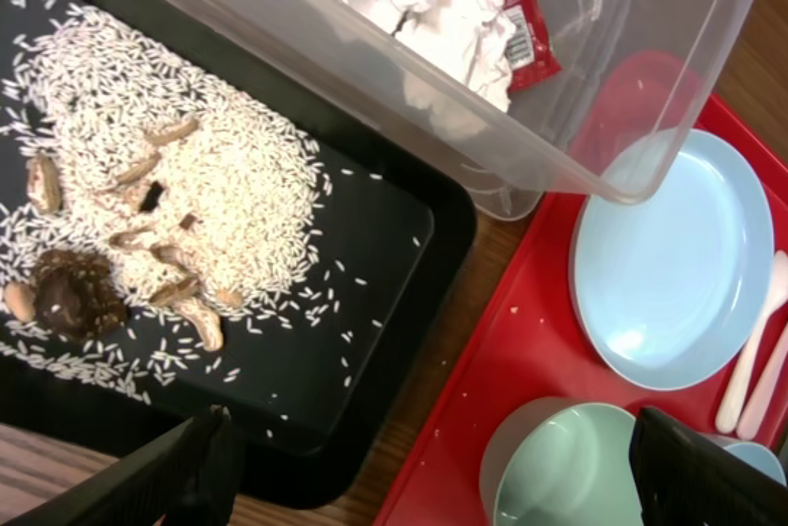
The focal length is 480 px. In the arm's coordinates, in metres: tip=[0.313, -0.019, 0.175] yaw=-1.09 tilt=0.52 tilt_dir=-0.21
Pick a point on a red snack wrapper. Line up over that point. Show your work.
Red snack wrapper: pixel (534, 66)
Where the gripper would land: (324, 303)
Gap right in the image ≈ 0.125 m
Gap up in the image ≈ 0.142 m
Image right, in the arm's axes = (cos(yaw), sin(yaw)) = (cos(-1.09), sin(-1.09)) = (0.462, -0.887)
Image up, in the arm's axes = (-sin(yaw), cos(yaw)) = (0.887, 0.462)
Move = gap right · image right + gap up · image up = 0.125 · (0.462, -0.887) + 0.142 · (0.887, 0.462) = (0.184, -0.045) m
New position = tip + move = (0.313, -0.019) + (0.184, -0.045) = (0.497, -0.064) m
Distance to move = √(0.184² + (-0.045)²) = 0.189 m
Lined up before moving (within 0.02 m)? 0.189 ≥ 0.02, so no
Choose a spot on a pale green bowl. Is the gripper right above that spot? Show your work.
Pale green bowl: pixel (555, 477)
Where the gripper would land: (324, 303)
Gap right in the image ≈ 0.158 m
Gap up in the image ≈ -0.131 m
Image right, in the arm's axes = (cos(yaw), sin(yaw)) = (cos(-1.09), sin(-1.09)) = (0.462, -0.887)
Image up, in the arm's axes = (-sin(yaw), cos(yaw)) = (0.887, 0.462)
Move = gap right · image right + gap up · image up = 0.158 · (0.462, -0.887) + (-0.131) · (0.887, 0.462) = (-0.043, -0.201) m
New position = tip + move = (0.313, -0.019) + (-0.043, -0.201) = (0.270, -0.220) m
Distance to move = √((-0.043)² + (-0.201)²) = 0.206 m
Lined up (within 0.02 m)? 0.206 ≥ 0.02, so no
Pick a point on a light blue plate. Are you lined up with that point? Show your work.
Light blue plate: pixel (671, 253)
Where the gripper would land: (324, 303)
Gap right in the image ≈ 0.253 m
Gap up in the image ≈ 0.027 m
Image right, in the arm's axes = (cos(yaw), sin(yaw)) = (cos(-1.09), sin(-1.09)) = (0.462, -0.887)
Image up, in the arm's axes = (-sin(yaw), cos(yaw)) = (0.887, 0.462)
Move = gap right · image right + gap up · image up = 0.253 · (0.462, -0.887) + 0.027 · (0.887, 0.462) = (0.141, -0.212) m
New position = tip + move = (0.313, -0.019) + (0.141, -0.212) = (0.454, -0.231) m
Distance to move = √(0.141² + (-0.212)²) = 0.255 m
Lined up (within 0.02 m)? 0.255 ≥ 0.02, so no
